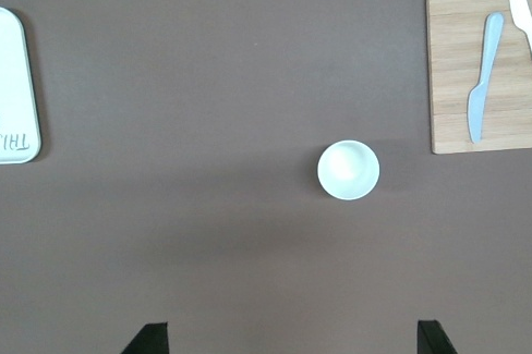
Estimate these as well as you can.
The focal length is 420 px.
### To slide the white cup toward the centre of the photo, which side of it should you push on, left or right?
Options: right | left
right

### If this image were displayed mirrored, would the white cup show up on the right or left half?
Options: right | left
left

